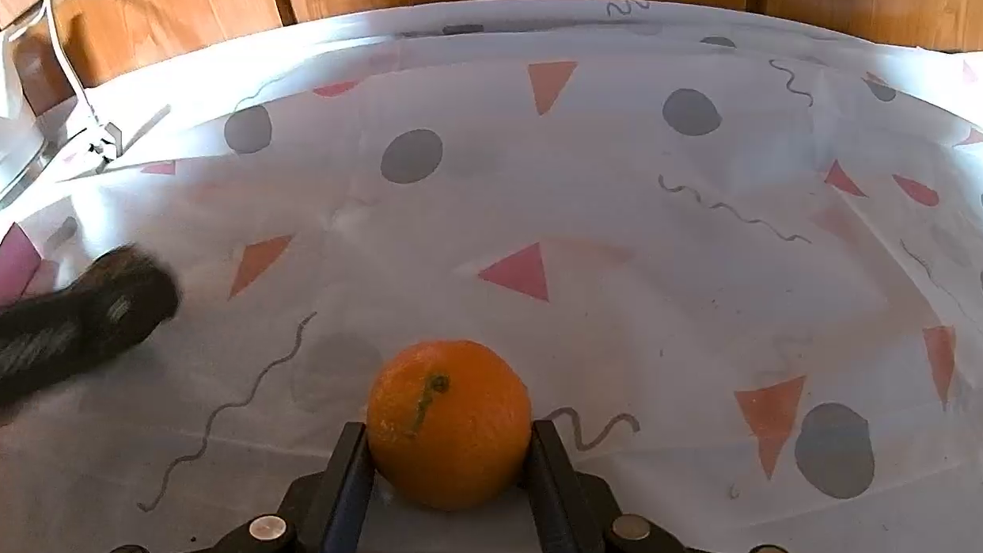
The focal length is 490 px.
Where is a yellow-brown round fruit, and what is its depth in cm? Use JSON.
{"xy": [447, 411], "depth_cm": 10.1}
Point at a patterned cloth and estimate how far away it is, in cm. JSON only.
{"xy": [781, 272], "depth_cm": 14.7}
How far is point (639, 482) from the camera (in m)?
0.11
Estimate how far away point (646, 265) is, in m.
0.16
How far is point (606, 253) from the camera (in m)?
0.16
